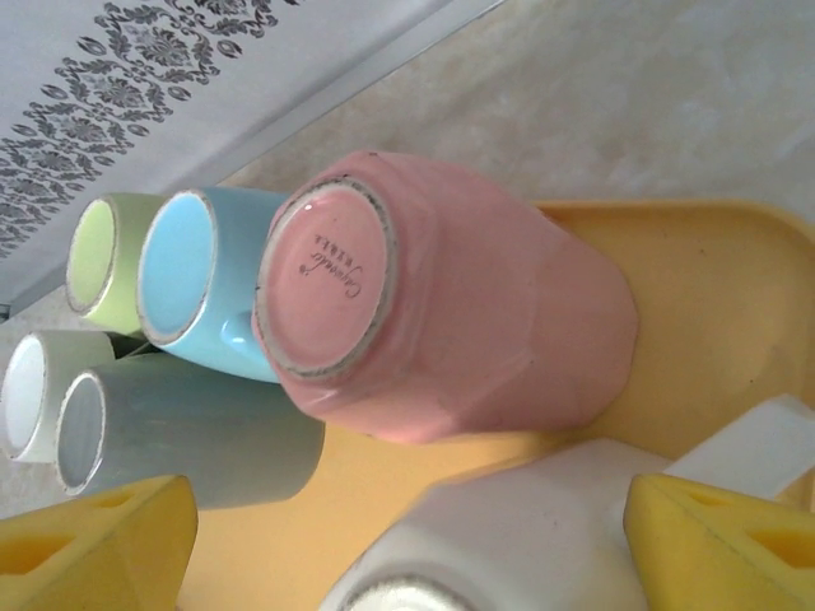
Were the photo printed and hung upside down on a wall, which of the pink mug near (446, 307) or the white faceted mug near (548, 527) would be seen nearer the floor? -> the pink mug
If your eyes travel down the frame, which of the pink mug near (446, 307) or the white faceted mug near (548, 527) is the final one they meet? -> the white faceted mug
